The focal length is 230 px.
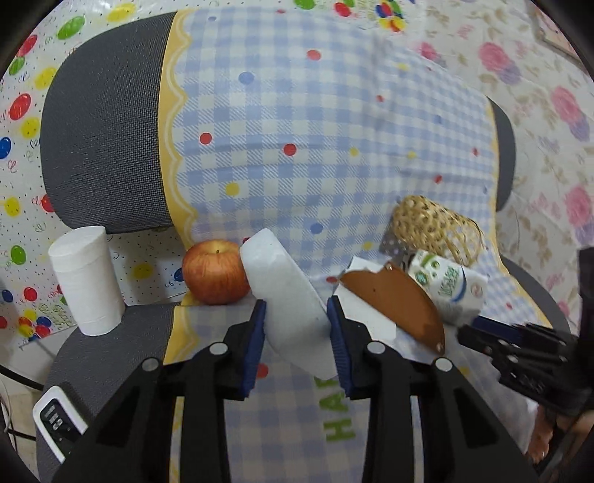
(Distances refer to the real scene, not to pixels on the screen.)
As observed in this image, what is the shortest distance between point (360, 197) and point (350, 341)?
0.22m

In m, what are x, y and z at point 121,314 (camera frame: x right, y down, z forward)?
(-0.203, 0.074, 0.200)

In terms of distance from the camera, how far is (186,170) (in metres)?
0.20

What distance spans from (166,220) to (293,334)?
0.20 meters

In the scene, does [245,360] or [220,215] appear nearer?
[245,360]

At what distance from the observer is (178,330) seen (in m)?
0.21

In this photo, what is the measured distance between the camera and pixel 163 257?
1.342 ft

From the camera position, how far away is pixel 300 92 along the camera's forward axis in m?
0.19

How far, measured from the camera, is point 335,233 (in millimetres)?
285

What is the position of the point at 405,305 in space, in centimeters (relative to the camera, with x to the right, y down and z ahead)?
(11.8, 5.9, 22.4)

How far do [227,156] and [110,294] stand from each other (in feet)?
0.63

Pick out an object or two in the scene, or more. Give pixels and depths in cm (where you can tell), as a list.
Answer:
- white foam block [288,297]: 11.9 cm
- upright white paper roll [87,282]
- blue checked cloth [316,149]: 21.9 cm
- red apple [215,273]: 22.0 cm

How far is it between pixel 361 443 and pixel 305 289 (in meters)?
0.13

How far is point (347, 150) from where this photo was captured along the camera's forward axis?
0.747 ft

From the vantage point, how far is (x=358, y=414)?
145mm

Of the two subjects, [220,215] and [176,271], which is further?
[176,271]

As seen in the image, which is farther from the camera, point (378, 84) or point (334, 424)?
point (378, 84)

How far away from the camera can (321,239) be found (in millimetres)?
284
